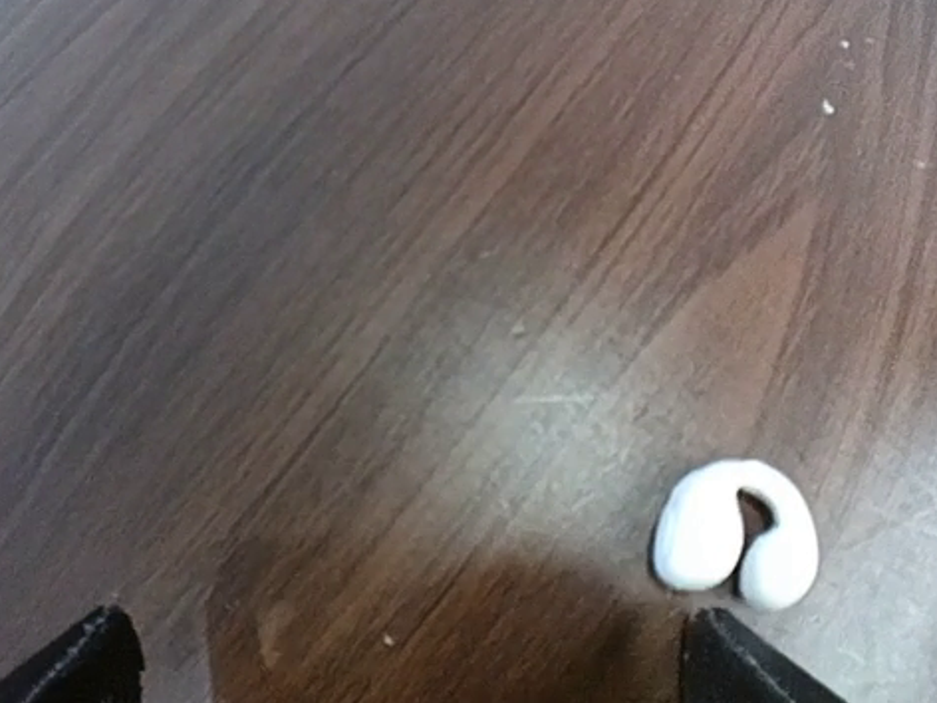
- How far should you strafe to line up with the white earbud?
A. left 5 cm B. right 5 cm
- B.
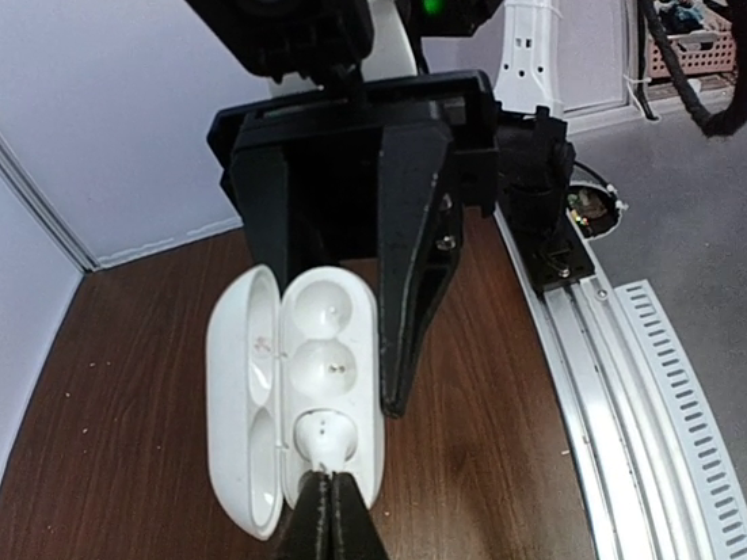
- How far should you strafe to line up with the case? Round it.
- Left 1 cm
